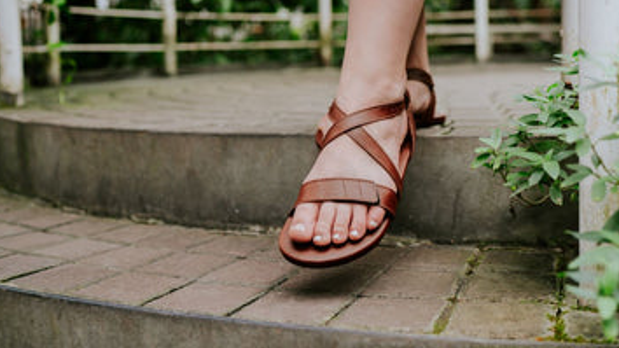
The true width of the brown leather sandal at <352, 186> is eight centimetres.
The brown leather sandal at <352, 186> sits seventy-seven centimetres from the camera.
Looking through the camera, the paving stone at <296, 308> is about seventy-four centimetres away.
